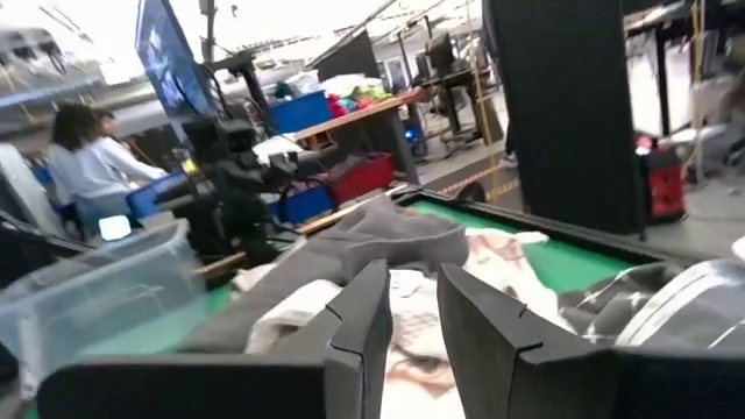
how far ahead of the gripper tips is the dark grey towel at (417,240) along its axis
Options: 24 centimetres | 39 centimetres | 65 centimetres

24 centimetres

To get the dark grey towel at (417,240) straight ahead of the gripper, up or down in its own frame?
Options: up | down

down

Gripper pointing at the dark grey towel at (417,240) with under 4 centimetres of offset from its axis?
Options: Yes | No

No

